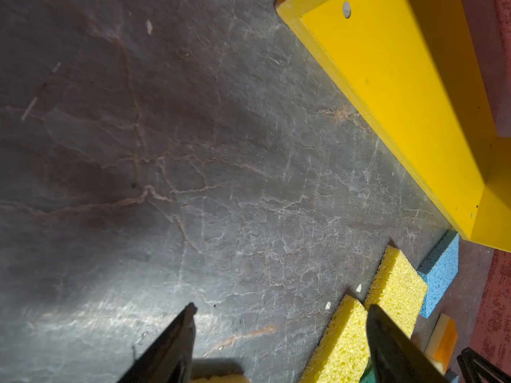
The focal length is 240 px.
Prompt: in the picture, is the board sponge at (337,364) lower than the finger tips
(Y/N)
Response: Y

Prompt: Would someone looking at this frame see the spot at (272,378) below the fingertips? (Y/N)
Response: Y

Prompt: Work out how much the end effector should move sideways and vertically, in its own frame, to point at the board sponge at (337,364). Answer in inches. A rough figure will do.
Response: right 2 in; down 6 in

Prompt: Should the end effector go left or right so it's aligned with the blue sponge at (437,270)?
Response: right

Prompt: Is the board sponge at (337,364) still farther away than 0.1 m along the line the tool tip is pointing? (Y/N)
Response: N

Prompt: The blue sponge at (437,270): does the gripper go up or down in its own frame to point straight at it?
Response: down

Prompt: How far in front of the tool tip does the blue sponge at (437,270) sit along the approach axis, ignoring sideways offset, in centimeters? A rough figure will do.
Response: around 20 cm

